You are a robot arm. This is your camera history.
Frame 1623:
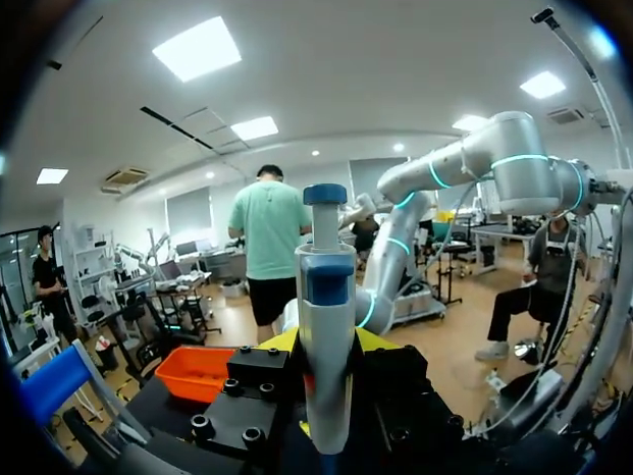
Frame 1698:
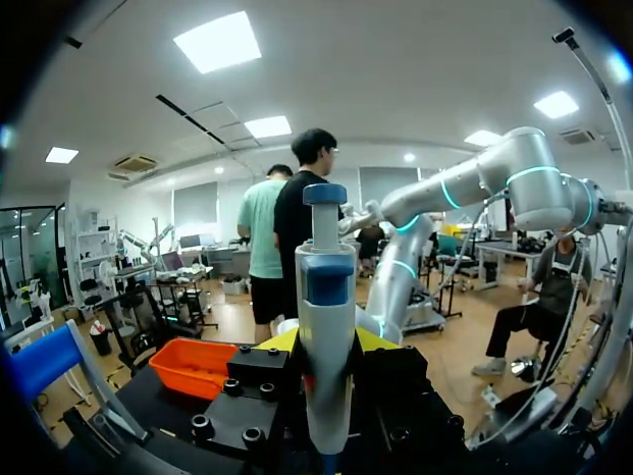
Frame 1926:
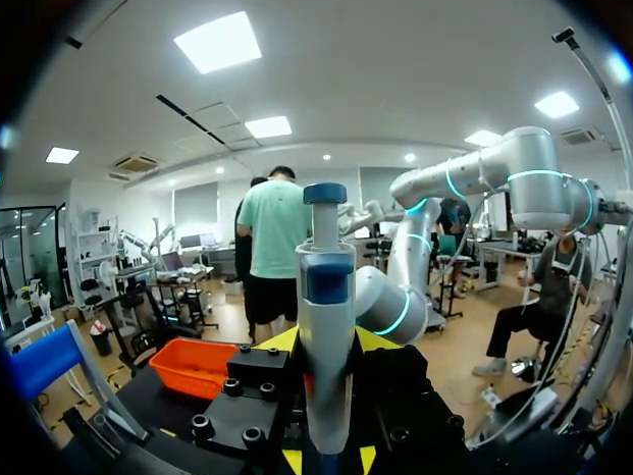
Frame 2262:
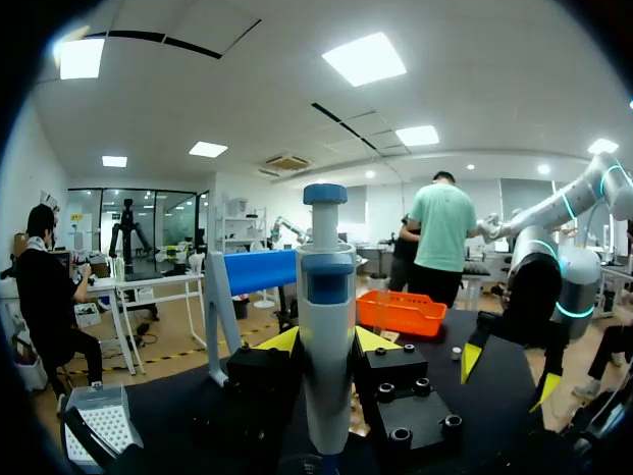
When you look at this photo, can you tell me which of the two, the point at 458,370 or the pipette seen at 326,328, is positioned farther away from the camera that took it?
the point at 458,370
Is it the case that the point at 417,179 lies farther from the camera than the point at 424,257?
yes
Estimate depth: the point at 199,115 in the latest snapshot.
2.24 m or so.
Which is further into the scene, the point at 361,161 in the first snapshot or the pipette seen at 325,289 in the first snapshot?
I'd go with the point at 361,161 in the first snapshot.
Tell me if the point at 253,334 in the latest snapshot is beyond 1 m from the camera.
yes
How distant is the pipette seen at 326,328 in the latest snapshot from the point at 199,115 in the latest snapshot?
That's roughly 3.14 m.
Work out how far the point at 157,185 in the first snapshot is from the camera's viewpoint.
The point at 157,185 in the first snapshot sits about 3.55 m away.
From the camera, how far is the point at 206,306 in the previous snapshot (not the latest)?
I'd estimate 2.76 m.
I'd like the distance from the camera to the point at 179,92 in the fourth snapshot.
Close to 1.63 m.
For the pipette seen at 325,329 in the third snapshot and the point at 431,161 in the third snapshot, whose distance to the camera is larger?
I think the point at 431,161 in the third snapshot.
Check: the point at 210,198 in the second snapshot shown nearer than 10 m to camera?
yes
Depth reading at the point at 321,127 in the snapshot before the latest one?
Close to 3.06 m.
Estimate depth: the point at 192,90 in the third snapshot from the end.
Roughly 1.55 m from the viewpoint.
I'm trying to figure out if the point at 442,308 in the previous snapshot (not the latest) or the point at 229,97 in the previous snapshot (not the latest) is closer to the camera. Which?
the point at 229,97 in the previous snapshot (not the latest)
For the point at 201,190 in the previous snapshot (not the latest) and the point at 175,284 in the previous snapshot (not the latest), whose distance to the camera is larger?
My answer is the point at 201,190 in the previous snapshot (not the latest).
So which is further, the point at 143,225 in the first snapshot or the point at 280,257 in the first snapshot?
Farther: the point at 143,225 in the first snapshot
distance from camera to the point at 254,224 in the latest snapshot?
Estimated at 5.16 m.
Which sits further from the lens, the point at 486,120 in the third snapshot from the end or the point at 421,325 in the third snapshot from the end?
That would be the point at 486,120 in the third snapshot from the end.
